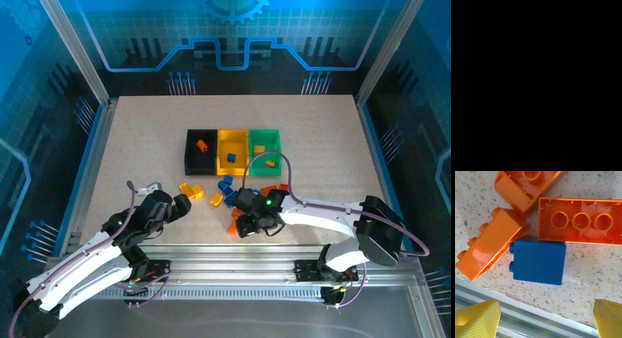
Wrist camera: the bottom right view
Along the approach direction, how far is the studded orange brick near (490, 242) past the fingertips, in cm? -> 2.8 centimeters
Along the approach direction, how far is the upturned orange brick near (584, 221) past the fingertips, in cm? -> 3.5 centimeters
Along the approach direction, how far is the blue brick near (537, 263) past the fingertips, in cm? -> 2.0 centimeters
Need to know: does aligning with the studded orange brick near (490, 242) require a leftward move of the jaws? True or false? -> True
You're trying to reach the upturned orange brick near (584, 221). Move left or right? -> Right
